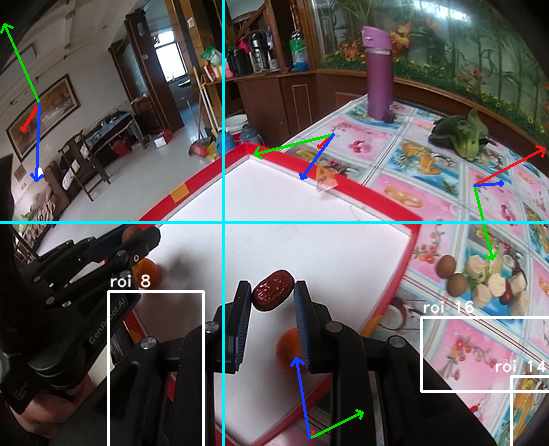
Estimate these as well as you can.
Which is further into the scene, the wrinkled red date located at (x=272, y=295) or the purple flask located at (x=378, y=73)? The purple flask is the more distant one.
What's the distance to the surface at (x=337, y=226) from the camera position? 212 mm from the camera.
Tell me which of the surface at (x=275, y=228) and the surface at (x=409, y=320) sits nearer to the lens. That would be the surface at (x=409, y=320).
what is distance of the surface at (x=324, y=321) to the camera 83 mm, roughly.
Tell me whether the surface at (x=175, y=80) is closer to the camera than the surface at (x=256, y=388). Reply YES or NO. NO
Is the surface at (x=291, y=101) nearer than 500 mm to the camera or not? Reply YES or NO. NO
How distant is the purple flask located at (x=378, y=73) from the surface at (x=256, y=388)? About 534 mm.
